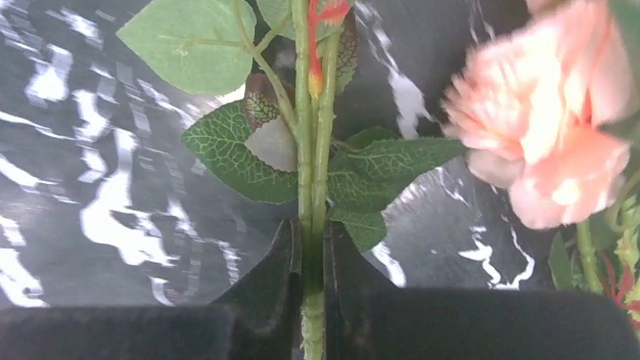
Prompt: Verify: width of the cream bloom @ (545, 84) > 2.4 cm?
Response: yes

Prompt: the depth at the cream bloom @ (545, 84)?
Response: 12.9 cm

